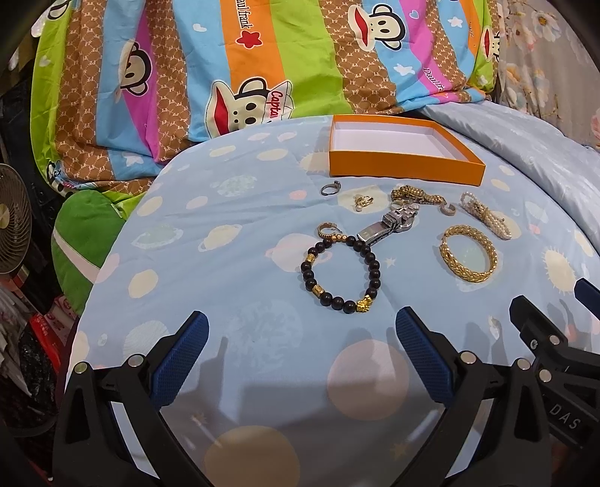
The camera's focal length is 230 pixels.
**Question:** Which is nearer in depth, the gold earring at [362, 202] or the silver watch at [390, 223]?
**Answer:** the silver watch

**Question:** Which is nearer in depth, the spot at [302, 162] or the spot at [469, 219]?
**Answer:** the spot at [469, 219]

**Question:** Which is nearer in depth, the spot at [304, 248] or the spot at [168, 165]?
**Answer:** the spot at [304, 248]

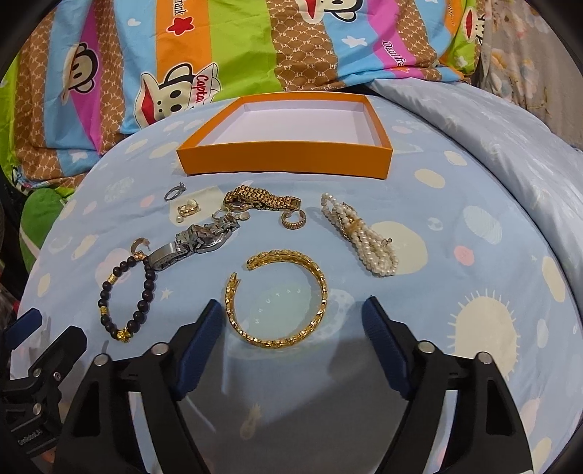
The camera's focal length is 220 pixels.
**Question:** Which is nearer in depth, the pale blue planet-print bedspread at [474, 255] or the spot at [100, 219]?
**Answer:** the pale blue planet-print bedspread at [474, 255]

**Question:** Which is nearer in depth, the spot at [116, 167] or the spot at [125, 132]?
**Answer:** the spot at [116, 167]

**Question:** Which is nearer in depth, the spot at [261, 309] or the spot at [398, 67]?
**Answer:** the spot at [261, 309]

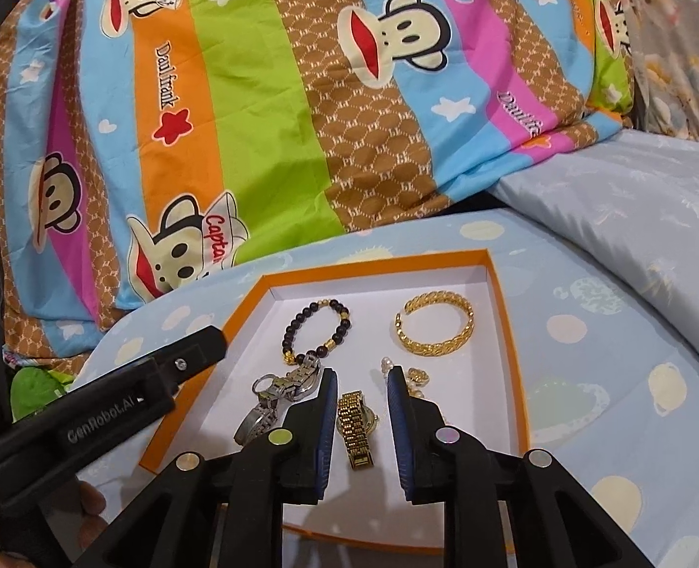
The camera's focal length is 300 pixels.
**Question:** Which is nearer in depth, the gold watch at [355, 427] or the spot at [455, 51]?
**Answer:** the gold watch at [355, 427]

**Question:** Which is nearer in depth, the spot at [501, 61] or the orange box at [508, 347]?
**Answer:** the orange box at [508, 347]

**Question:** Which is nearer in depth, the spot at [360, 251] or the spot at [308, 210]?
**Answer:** the spot at [360, 251]

